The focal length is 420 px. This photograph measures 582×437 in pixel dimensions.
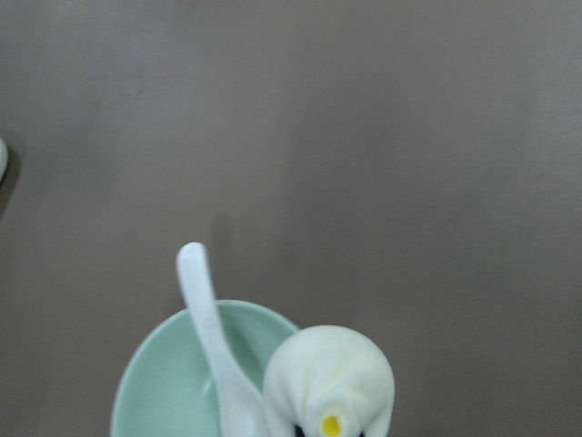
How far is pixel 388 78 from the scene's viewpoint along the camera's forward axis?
30.4 cm

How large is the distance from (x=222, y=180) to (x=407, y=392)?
0.194 metres

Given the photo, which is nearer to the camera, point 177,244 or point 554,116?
point 554,116

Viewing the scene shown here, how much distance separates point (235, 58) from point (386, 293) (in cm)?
23.0

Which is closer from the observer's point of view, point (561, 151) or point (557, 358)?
point (557, 358)

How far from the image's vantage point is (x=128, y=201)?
0.345 m

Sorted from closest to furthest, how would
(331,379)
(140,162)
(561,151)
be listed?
(331,379) < (561,151) < (140,162)

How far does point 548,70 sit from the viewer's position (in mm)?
272

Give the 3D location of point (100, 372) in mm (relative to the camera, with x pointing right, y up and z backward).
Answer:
(-140, -114, -307)

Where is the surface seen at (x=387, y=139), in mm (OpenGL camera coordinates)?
(66, 54, -291)

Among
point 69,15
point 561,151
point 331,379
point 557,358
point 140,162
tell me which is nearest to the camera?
point 331,379

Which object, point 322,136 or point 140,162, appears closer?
point 322,136

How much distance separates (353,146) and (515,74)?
11.5 cm

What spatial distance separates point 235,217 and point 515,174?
18.8 centimetres

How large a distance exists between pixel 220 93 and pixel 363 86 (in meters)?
0.119

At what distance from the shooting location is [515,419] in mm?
223

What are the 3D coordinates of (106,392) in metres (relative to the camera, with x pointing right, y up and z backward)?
(-0.133, -0.126, -0.301)

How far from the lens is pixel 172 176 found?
13.34 inches

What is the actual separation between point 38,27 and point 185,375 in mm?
415

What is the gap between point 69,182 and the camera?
1.220 ft

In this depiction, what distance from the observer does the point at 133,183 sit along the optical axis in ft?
1.145

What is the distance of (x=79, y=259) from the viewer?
0.343m

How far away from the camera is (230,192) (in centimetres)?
31.8
